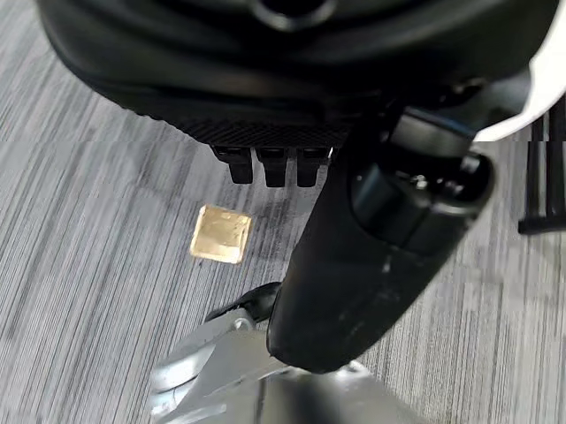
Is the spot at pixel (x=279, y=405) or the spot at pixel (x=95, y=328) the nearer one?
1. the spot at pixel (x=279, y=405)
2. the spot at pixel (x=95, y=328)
1
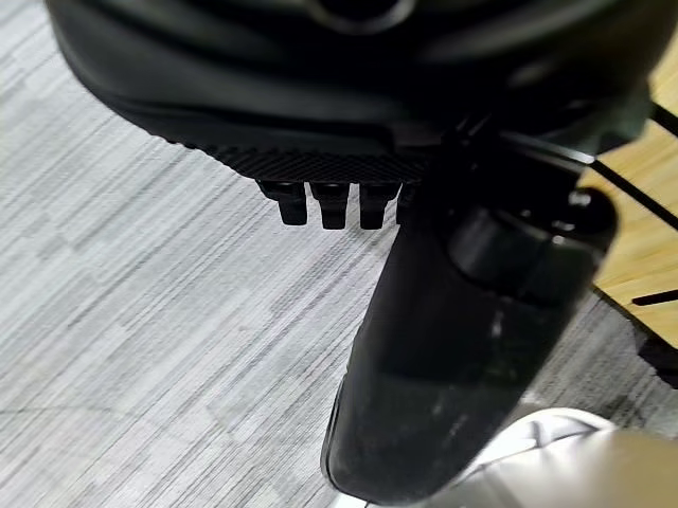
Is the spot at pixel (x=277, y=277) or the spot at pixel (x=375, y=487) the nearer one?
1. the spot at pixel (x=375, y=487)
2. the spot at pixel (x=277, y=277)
1
